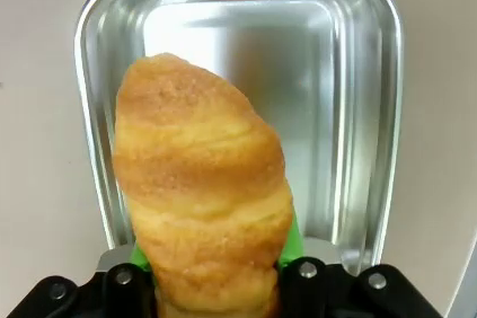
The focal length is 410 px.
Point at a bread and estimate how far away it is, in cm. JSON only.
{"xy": [200, 203], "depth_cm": 9.8}
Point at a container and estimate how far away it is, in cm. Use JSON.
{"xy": [344, 78], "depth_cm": 19.3}
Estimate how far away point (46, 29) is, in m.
0.203
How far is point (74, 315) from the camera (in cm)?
9.1
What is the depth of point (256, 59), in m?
0.200
